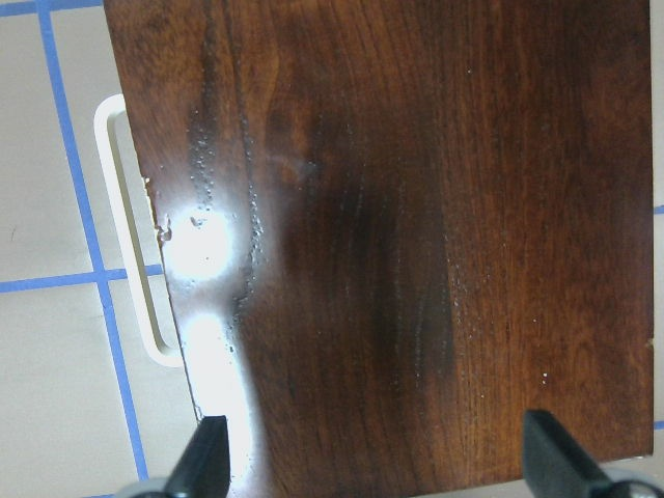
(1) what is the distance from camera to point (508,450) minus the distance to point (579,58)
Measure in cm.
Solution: It's 4 cm farther away.
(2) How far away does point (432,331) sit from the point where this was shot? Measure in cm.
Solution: Close to 26 cm.
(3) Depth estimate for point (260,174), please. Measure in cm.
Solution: Maybe 24 cm.
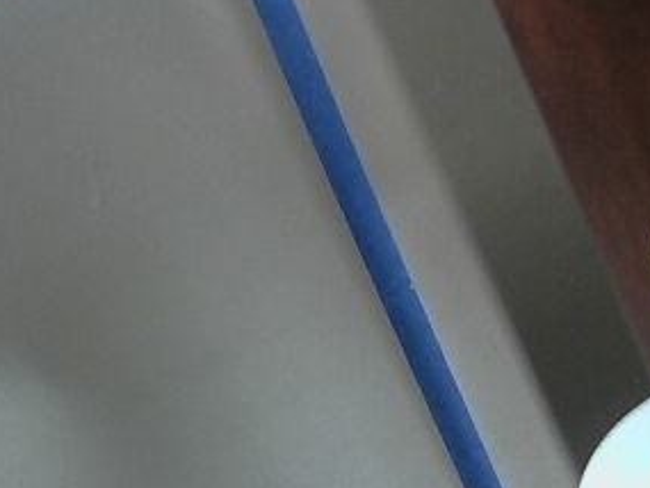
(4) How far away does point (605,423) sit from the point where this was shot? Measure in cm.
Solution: Close to 30 cm.
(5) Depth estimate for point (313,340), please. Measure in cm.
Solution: Maybe 28 cm.
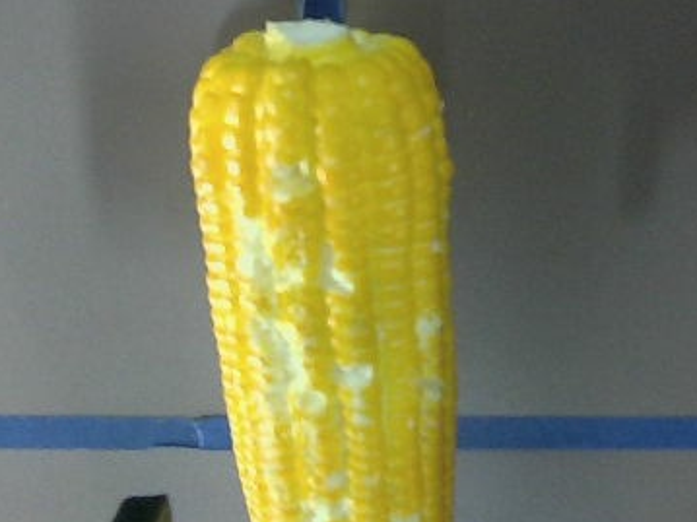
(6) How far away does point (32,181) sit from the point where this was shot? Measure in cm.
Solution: Close to 21 cm.
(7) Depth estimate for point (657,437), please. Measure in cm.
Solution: Maybe 24 cm.
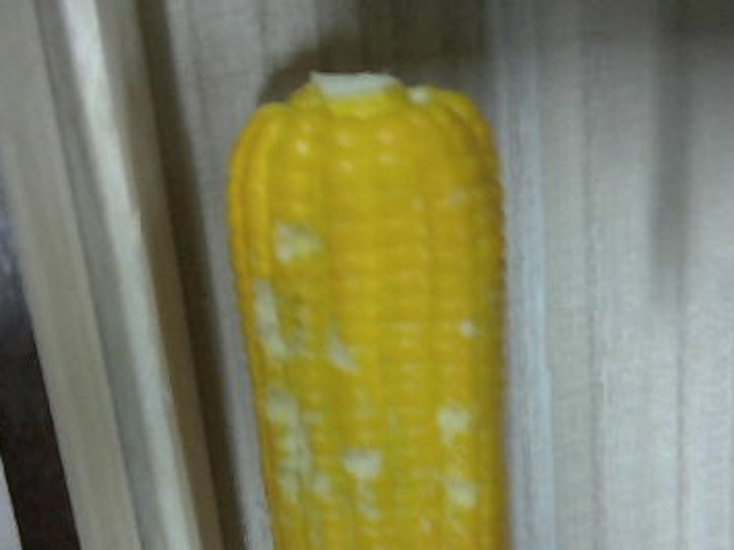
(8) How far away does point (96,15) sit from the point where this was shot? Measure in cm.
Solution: Close to 15 cm.
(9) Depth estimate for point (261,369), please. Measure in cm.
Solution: Maybe 17 cm.
